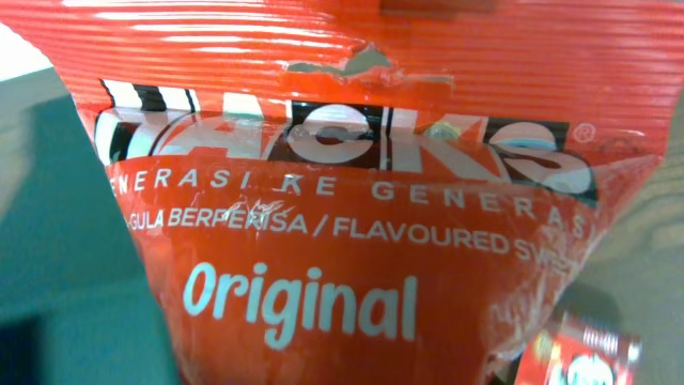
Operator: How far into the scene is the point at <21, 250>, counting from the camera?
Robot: Approx. 38.8 cm.
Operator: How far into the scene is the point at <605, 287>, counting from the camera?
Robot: Approx. 30.9 cm.
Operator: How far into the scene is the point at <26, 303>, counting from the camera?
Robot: Approx. 37.5 cm.
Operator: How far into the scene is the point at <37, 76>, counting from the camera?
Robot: Approx. 42.7 cm.
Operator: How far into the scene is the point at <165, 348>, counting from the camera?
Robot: Approx. 34.9 cm.
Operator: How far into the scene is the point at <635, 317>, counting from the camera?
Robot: Approx. 30.2 cm.
